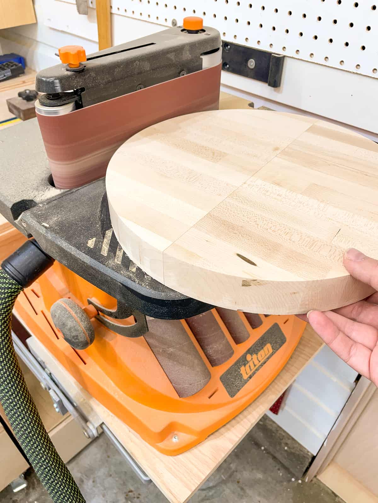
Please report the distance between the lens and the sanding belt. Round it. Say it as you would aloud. Sixty-seven centimetres.
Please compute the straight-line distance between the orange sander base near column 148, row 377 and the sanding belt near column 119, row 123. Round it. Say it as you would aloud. Thirty-three centimetres.
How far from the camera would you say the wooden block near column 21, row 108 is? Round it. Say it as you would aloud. One hundred thirteen centimetres.
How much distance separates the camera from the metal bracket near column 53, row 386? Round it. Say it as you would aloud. Eighty-seven centimetres.
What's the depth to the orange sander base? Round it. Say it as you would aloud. Sixty-eight centimetres.
